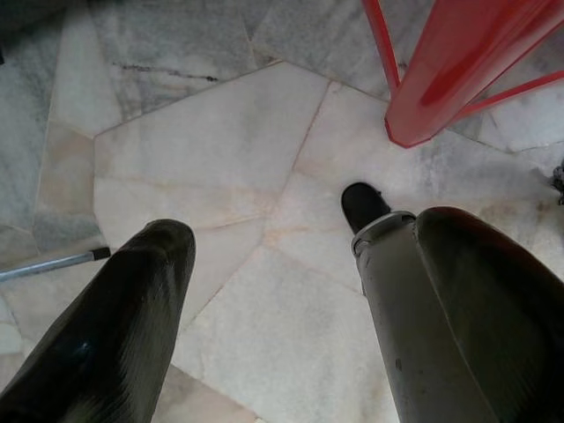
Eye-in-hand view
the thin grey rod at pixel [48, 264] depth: 776 mm.
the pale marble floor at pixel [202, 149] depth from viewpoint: 668 mm.
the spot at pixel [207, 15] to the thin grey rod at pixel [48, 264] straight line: 618 mm.
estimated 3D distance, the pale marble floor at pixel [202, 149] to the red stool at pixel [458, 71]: 476 mm.
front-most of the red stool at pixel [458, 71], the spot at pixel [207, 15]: The red stool at pixel [458, 71].
